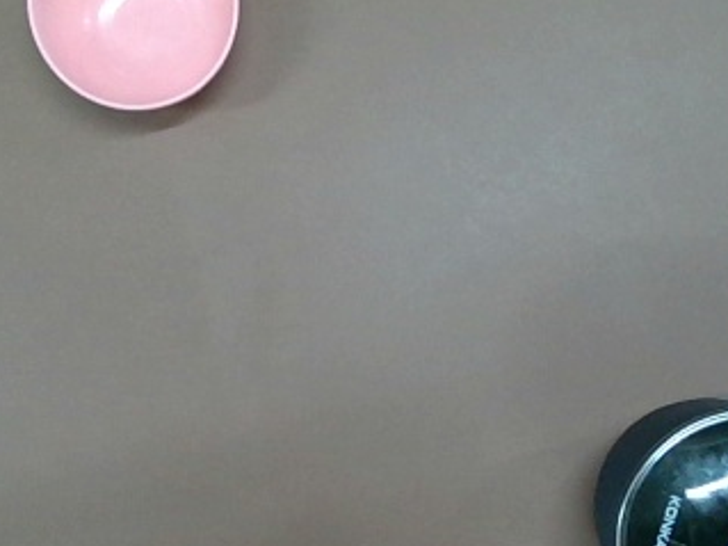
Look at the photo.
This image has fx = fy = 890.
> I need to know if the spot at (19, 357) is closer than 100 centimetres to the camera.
yep
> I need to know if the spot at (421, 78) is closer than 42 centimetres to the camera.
nope
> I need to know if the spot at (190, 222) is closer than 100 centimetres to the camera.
yep
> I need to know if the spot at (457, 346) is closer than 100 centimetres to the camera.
yep
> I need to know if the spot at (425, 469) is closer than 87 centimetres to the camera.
yep
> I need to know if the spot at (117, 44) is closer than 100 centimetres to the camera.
yep
